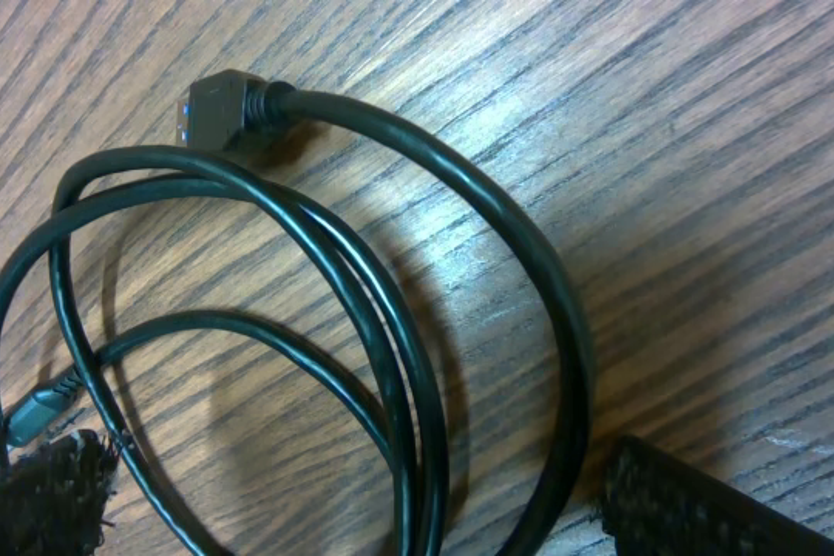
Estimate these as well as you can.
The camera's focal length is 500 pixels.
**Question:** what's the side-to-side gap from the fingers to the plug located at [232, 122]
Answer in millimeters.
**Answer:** Should be 28 mm to the left.

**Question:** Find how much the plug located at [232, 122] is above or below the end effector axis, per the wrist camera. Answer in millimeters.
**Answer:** Nudge it 57 mm up.

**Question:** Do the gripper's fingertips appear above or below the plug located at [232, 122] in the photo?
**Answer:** In the photo, the gripper's fingertips are below the plug located at [232, 122].

